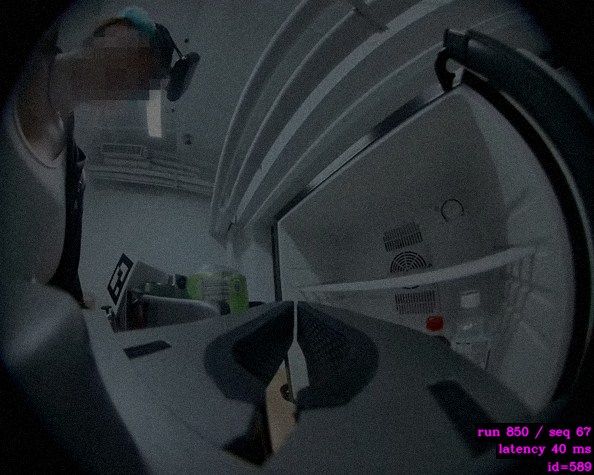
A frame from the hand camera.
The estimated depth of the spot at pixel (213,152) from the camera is 83.5 inches.
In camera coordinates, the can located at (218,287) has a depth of 4.3 inches.
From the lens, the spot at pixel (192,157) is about 81.4 inches away.
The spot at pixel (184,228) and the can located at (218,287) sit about 103.5 inches from each other.
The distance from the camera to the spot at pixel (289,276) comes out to 11.5 inches.
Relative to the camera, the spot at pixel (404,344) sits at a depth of 1.7 inches.
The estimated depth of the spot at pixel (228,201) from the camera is 61.0 inches.
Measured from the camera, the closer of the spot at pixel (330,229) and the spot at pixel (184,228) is the spot at pixel (330,229).
